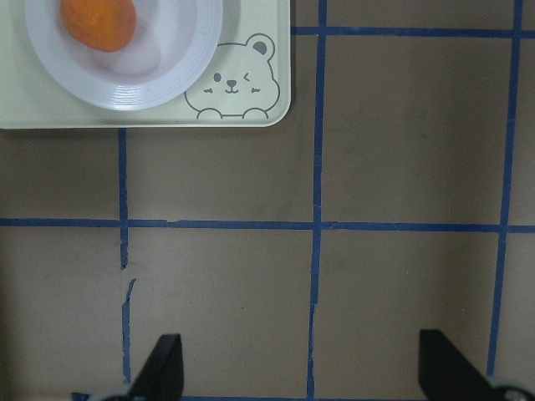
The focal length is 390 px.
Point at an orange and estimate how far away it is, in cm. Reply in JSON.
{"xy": [103, 24], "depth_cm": 41.1}
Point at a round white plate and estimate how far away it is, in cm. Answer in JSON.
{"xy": [170, 50], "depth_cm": 47.0}
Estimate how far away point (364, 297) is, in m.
0.506
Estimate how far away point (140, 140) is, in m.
0.481
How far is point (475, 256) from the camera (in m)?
0.499
